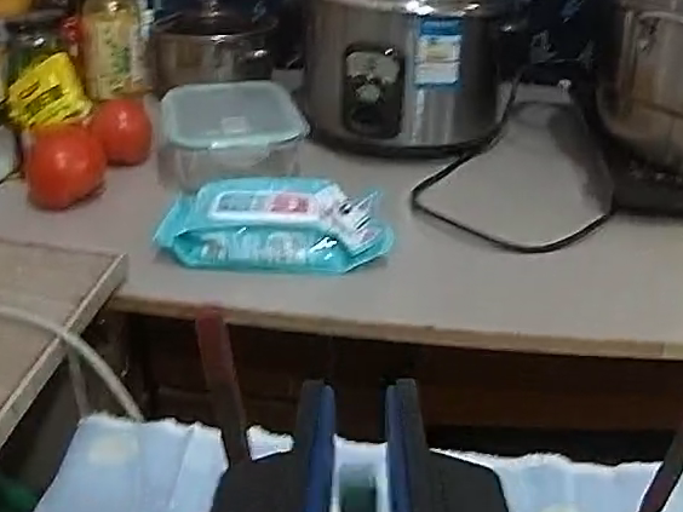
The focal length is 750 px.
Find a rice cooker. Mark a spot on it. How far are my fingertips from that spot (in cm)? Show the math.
Where the fingertips would meet: at (359, 401), depth ≈ 13.1 cm
Rice cooker: at (408, 19), depth ≈ 77.8 cm
Forward = object depth - fingertip depth = 77.8 - 13.1 = 64.7 cm
Right of the fingertips ≈ 5.2 cm
Down from the fingertips ≈ -23.5 cm
Straight-line distance = sqrt(forward^2 + right^2 + down^2) = sqrt(64.7^2 + 5.2^2 + (-23.5)^2) = 69.0 cm
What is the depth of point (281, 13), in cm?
111.1
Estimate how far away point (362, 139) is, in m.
0.84
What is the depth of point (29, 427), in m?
0.48
